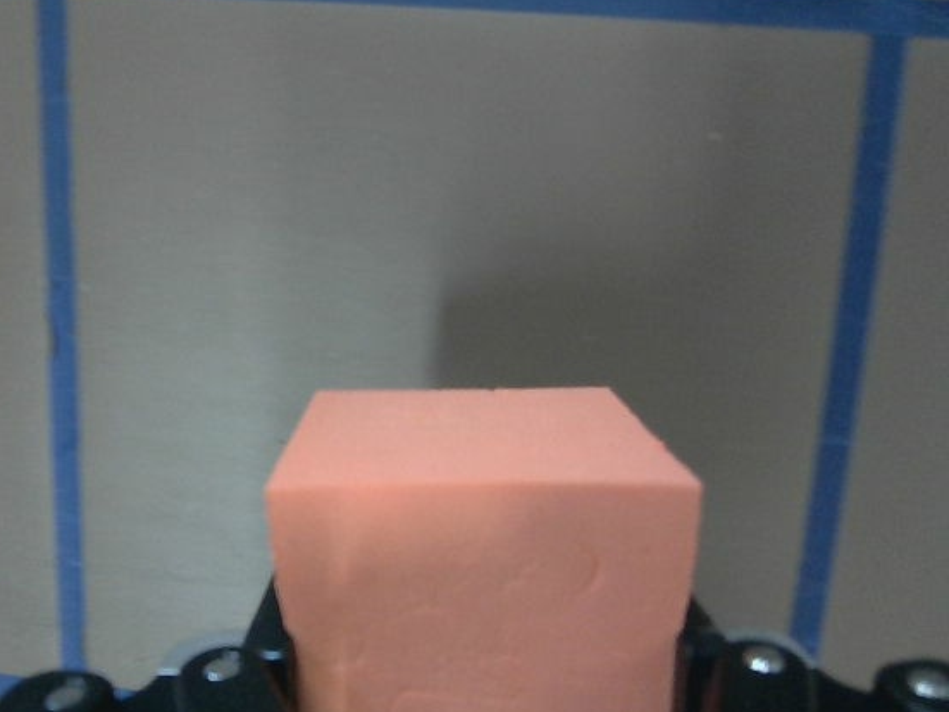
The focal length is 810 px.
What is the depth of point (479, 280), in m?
0.243
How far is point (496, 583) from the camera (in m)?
0.120
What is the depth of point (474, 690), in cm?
12.5
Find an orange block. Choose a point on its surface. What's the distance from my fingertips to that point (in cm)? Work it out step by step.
Where the fingertips would meet: pixel (469, 584), depth: about 15.9 cm
Orange block: pixel (484, 550), depth: about 11.9 cm
Forward = object depth - fingertip depth = 11.9 - 15.9 = -4.0 cm
Right of the fingertips: about -0.1 cm
Down from the fingertips: about -1.5 cm
Distance = sqrt(forward^2 + right^2 + down^2) = sqrt((-4.0)^2 + (-0.1)^2 + (-1.5)^2) = 4.3 cm
